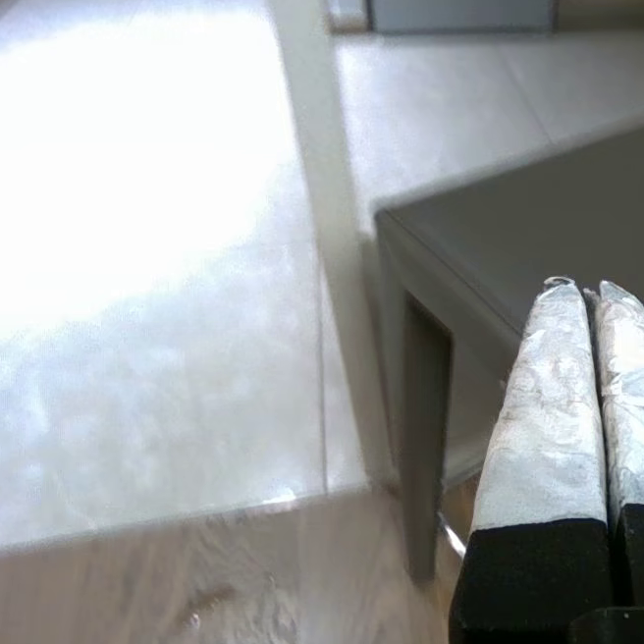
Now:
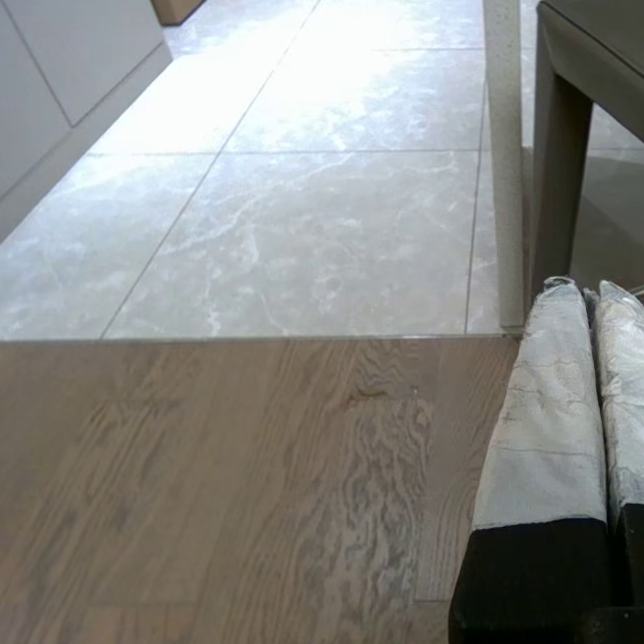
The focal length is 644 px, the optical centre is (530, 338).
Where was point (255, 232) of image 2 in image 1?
[39, 383]
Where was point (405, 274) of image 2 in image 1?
[243, 417]
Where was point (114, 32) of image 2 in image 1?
out of view
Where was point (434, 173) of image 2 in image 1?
[264, 276]
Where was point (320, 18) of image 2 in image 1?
[103, 82]
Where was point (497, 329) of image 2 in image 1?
[362, 477]
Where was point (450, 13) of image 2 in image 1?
[262, 71]
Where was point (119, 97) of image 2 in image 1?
out of view
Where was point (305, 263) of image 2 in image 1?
[112, 419]
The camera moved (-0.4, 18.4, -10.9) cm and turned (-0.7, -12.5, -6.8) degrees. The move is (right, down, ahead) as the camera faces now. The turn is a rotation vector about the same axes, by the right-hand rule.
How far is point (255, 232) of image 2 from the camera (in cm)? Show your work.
Match in image 1: (39, 383)
Lens distortion: too large to triangulate
Depth: about 123.9 cm
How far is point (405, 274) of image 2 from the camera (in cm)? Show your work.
Match in image 1: (243, 417)
Lens distortion: small
With the camera's turn undone = (243, 417) rotated by (0.7, 12.5, 6.8) degrees = (392, 380)
Shift in y = 380 - 274 = 106 px
Pixels from centre = 380 - 338 = 42 px
Depth = (focal length * move down - pixels from centre * move ahead) / shift = (644 * 18.4 - 42 * (-10.9)) / 106 = (11849.6 - (-457.8)) / 106 = 12307.4 / 106 = 116.1 cm
